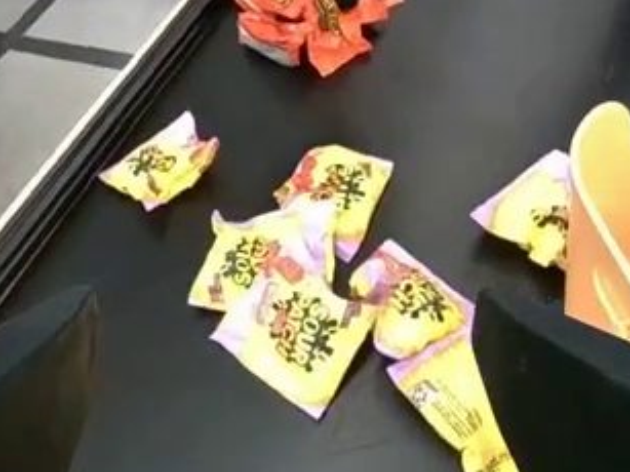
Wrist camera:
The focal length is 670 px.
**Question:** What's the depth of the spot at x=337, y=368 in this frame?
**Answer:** 34.8 cm

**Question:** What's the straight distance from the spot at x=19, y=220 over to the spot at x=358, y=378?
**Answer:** 24.7 cm

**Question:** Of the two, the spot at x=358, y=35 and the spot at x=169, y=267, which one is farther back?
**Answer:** the spot at x=358, y=35

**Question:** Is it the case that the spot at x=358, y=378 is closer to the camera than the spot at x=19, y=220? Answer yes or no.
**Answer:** yes

